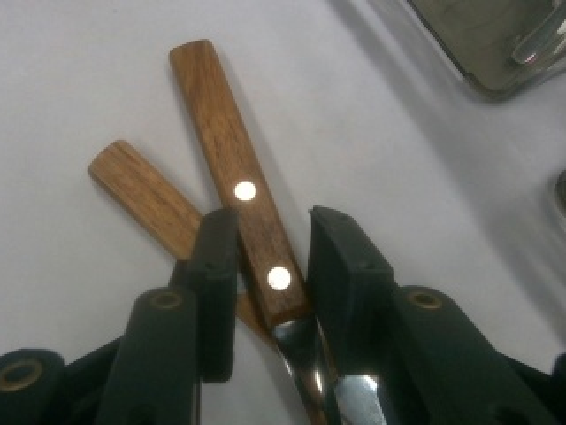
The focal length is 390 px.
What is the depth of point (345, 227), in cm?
8.5
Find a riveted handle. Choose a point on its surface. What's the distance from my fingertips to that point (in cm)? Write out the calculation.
Where the fingertips would meet: at (270, 235), depth ≈ 11.2 cm
Riveted handle: at (244, 192), depth ≈ 11.2 cm
Ahead = object depth − fingertip depth = 11.2 − 11.2 = 0.0 cm
Right of the fingertips ≈ -0.7 cm
Down from the fingertips ≈ -1.2 cm
Total distance = √(ahead² + right² + down²) = √(0.0² + (-0.7)² + (-1.2)²) = 1.4 cm
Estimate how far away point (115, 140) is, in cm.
13.5
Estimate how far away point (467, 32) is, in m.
0.13
